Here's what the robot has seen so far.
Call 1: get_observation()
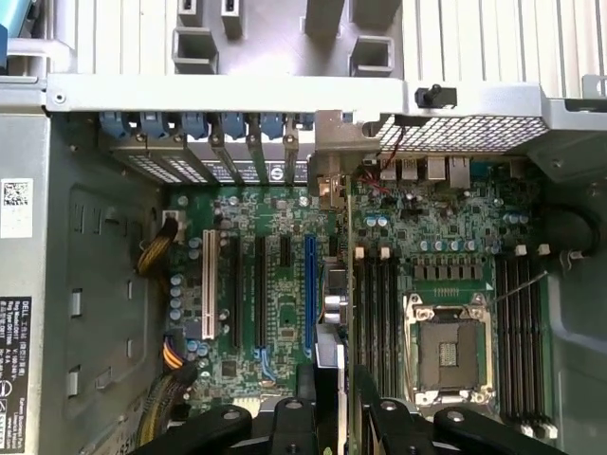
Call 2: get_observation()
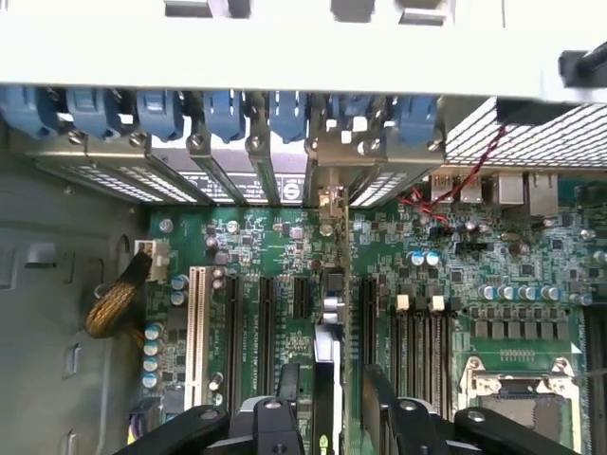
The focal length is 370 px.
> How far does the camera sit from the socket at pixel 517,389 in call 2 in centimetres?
22.9 centimeters.
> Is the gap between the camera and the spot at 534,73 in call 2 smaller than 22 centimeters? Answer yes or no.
Yes.
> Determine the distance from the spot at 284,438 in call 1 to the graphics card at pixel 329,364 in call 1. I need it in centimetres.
4.1 centimeters.
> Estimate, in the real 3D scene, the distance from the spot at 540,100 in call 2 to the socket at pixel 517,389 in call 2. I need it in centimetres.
20.4 centimeters.
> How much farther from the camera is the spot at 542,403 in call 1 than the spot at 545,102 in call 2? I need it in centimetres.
22.1 centimeters.
